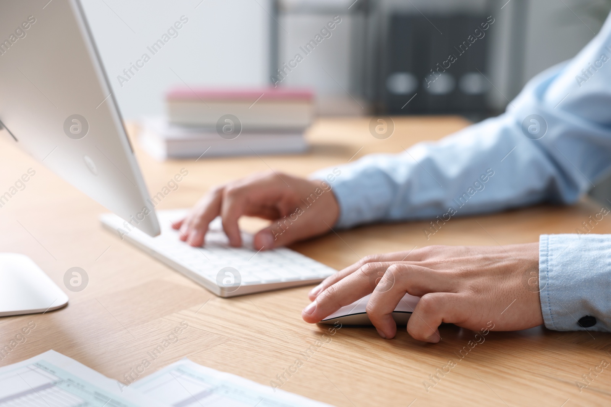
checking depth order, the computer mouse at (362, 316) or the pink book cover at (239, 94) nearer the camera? computer mouse
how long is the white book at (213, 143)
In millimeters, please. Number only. 241
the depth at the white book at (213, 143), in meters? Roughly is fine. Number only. 1.18
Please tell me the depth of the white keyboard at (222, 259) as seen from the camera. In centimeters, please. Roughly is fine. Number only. 75
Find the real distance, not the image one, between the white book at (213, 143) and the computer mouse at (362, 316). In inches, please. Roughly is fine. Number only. 23
